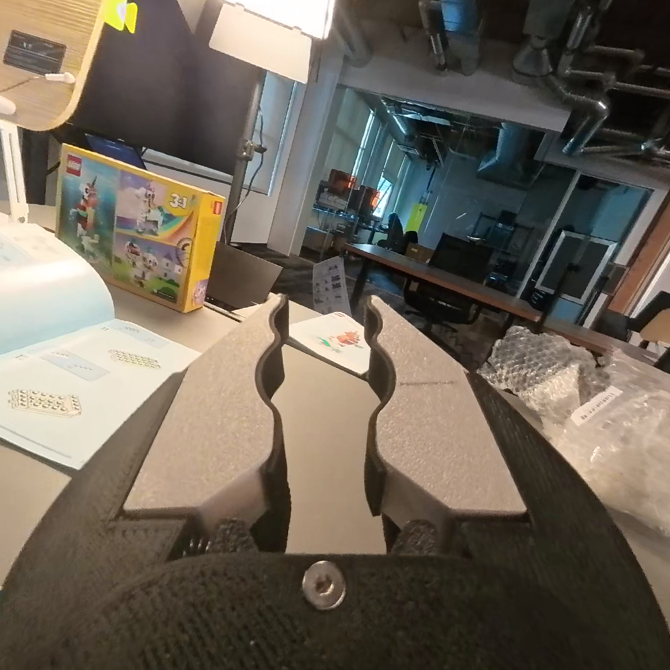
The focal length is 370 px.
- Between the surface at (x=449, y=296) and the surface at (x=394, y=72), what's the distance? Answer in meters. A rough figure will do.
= 3.52
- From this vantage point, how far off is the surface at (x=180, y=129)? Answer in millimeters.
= 1777
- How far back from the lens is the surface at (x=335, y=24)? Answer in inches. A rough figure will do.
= 157
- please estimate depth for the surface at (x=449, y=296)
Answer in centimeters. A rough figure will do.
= 280
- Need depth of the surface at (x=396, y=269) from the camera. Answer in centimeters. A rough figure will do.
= 240
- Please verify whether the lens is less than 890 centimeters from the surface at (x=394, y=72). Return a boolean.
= true
